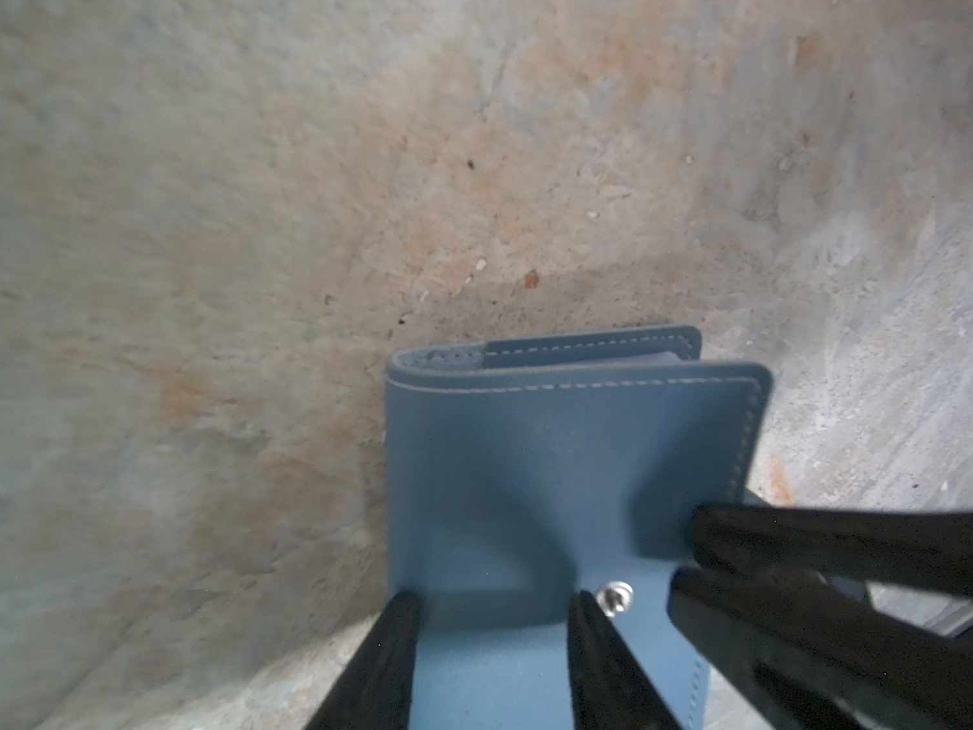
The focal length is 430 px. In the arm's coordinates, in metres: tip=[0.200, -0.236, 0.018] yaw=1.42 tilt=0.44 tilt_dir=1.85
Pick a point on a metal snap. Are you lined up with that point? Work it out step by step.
Metal snap: pixel (617, 598)
Where the gripper would land: (485, 618)
Offset right in the picture: about 0.028 m
Offset up in the picture: about 0.002 m
Picture right, in the arm's axes = (cos(yaw), sin(yaw)) = (cos(1.42), sin(1.42)) = (0.150, 0.989)
Picture up, in the arm's axes = (-sin(yaw), cos(yaw)) = (-0.989, 0.150)
Move = offset right * picture right + offset up * picture up = 0.028 * (0.150, 0.989) + 0.002 * (-0.989, 0.150) = (0.002, 0.028) m
Target = tip + move = (0.200, -0.236) + (0.002, 0.028) = (0.202, -0.208) m
Distance to move = sqrt(0.002^2 + 0.028^2) = 0.028 m
Lined up (within 0.02 m)? 0.028 >= 0.02, so no
